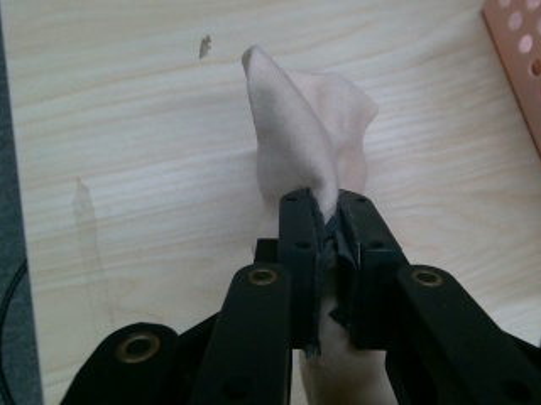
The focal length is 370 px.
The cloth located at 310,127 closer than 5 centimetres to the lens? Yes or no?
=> No.
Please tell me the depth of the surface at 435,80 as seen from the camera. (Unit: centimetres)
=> 21
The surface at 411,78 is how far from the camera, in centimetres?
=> 21
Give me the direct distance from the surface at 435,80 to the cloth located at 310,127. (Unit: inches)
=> 6
